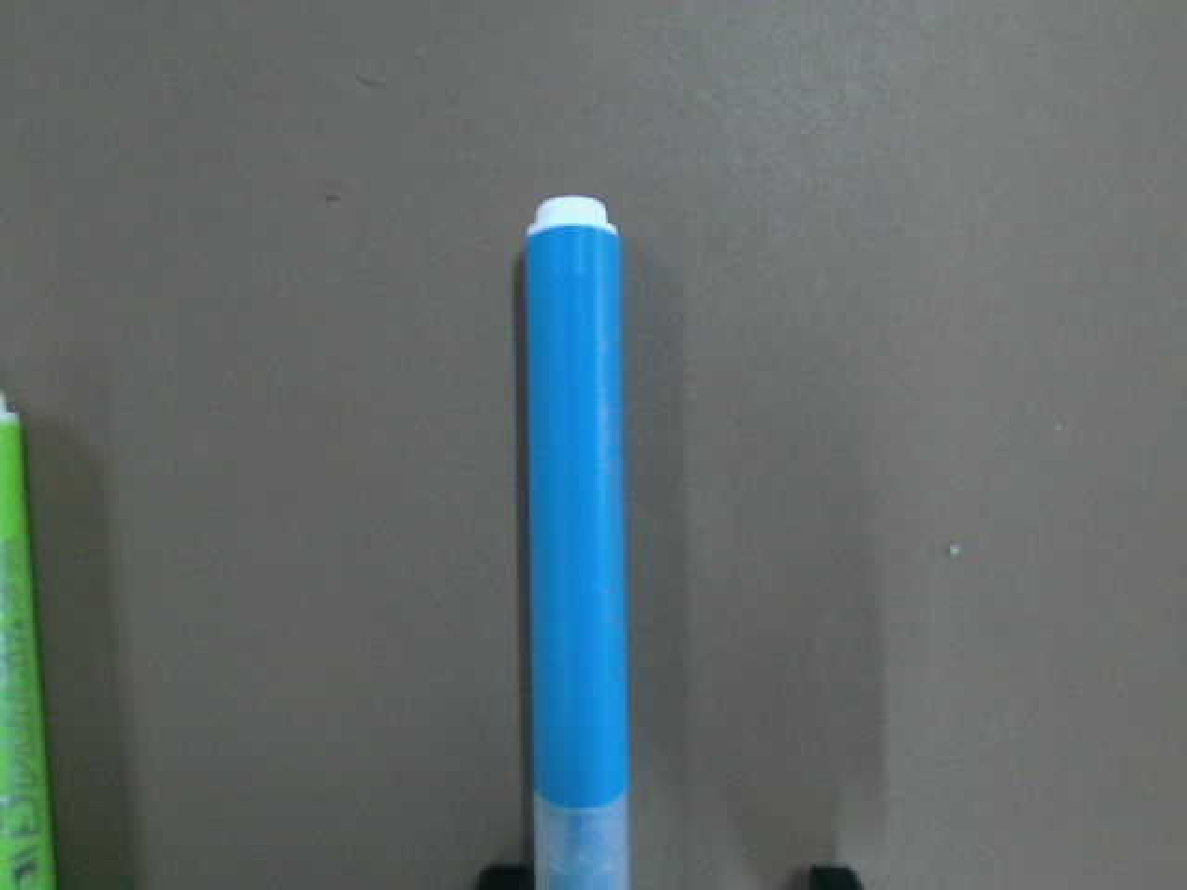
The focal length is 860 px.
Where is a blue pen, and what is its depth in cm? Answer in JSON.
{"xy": [575, 292], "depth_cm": 13.5}
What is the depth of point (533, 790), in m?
0.147
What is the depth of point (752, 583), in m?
0.150
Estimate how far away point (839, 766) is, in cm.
15.0
